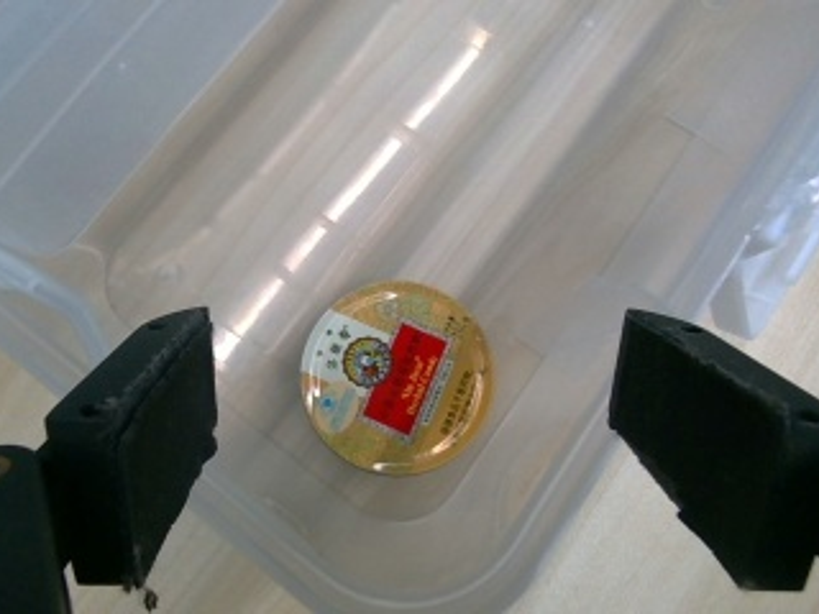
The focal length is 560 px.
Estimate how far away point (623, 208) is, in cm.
23.7
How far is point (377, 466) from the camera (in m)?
0.193
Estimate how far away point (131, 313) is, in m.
0.235
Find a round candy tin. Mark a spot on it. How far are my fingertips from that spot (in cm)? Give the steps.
Where the fingertips would meet: at (413, 344), depth: about 11.4 cm
Round candy tin: at (397, 374), depth: about 19.9 cm
Ahead = object depth - fingertip depth = 19.9 - 11.4 = 8.5 cm
Right of the fingertips: about 0.2 cm
Down from the fingertips: about 1.7 cm
Distance = sqrt(ahead^2 + right^2 + down^2) = sqrt(8.5^2 + 0.2^2 + 1.7^2) = 8.7 cm
